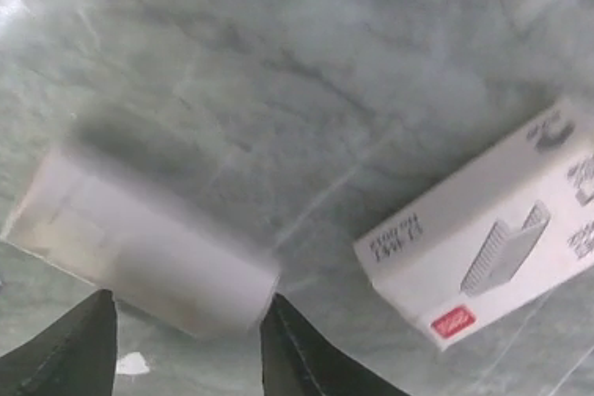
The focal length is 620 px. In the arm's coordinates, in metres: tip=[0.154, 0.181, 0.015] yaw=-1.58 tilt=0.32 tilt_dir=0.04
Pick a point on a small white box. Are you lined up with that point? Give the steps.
Small white box: at (539, 208)
Where the gripper would land: (185, 306)
Offset right in the image ≈ 0.072 m
Offset up in the image ≈ 0.034 m
Image right, in the arm's axes = (cos(yaw), sin(yaw)) = (cos(-1.58), sin(-1.58)) = (-0.009, -1.000)
Image up, in the arm's axes = (-sin(yaw), cos(yaw)) = (1.000, -0.009)
Move = offset right * image right + offset up * image up = 0.072 * (-0.009, -1.000) + 0.034 * (1.000, -0.009) = (0.033, -0.072) m
Goal = tip + move = (0.154, 0.181) + (0.033, -0.072) = (0.187, 0.109) m
Length of the move = sqrt(0.033^2 + (-0.072)^2) = 0.079 m
Lined up (within 0.02 m)? 0.079 >= 0.02, so no
